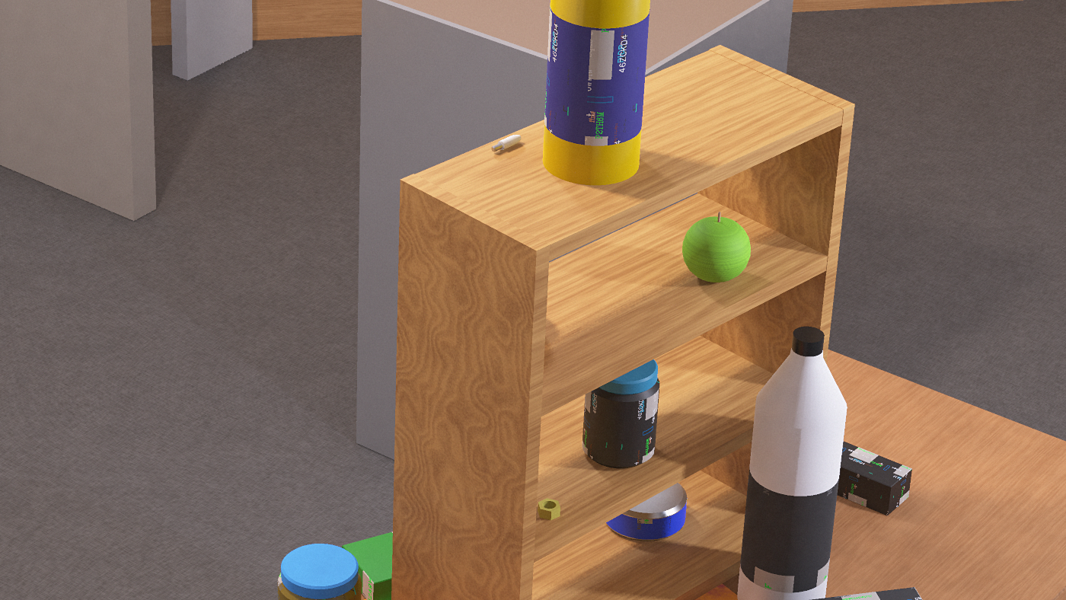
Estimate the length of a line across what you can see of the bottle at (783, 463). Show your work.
Physical span: about 8.7 cm
Edges: (750, 460), (839, 469)
Span in pixels = sqrt((839 - 750)^2 + (469 - 460)^2) = 89 px
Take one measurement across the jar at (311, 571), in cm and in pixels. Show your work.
Physical span: about 7.2 cm
Edges: (281, 571), (358, 571)
Span in pixels = 358 - 281 = 77 px
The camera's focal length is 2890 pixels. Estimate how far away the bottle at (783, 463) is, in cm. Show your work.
Depth = focal length * physical span / span in pixels = 2890 * 8.7 / 89 = 282.5 cm
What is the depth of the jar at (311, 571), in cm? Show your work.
Depth = focal length * physical span / span in pixels = 2890 * 7.2 / 77 = 270.2 cm
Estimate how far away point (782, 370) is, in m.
2.77
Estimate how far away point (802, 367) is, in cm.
275.0
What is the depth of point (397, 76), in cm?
421.9
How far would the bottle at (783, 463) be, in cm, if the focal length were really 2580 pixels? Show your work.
Depth = focal length * physical span / span in pixels = 2580 * 8.7 / 89 = 252.2 cm
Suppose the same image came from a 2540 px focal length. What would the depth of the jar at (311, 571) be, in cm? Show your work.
Depth = focal length * physical span / span in pixels = 2540 * 7.2 / 77 = 237.5 cm
